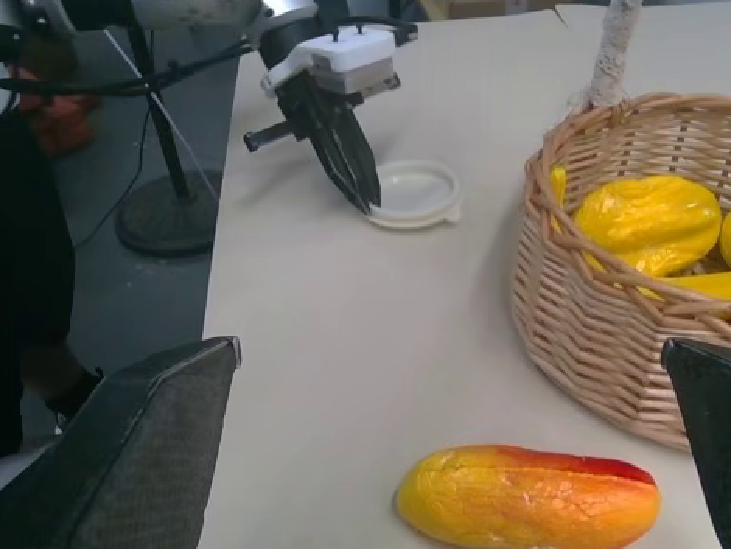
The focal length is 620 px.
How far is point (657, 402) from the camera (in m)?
0.289
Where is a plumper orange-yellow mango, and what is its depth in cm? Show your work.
Location: (514, 498)
Edges: (398, 488), (656, 513)
Apparent size = √((656 − 398)² + (513 − 488)²) = 259 px
Physical size ≈ 10.7 cm
Depth = focal length × physical size ÷ apparent size = 620 × 10.7 ÷ 259 = 25.6 cm
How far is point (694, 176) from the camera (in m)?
0.393
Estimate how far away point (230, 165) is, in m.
0.510
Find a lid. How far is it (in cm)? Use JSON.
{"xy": [420, 190], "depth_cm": 47.8}
